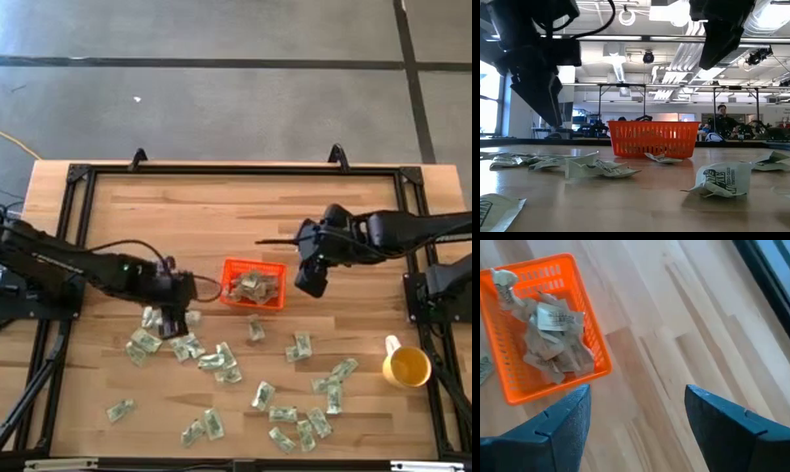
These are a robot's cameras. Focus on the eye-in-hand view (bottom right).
I'd like the distance from the camera to the bin near column 554, row 331.
257mm
The bin near column 554, row 331 is on the left or the right of the end effector?
Left
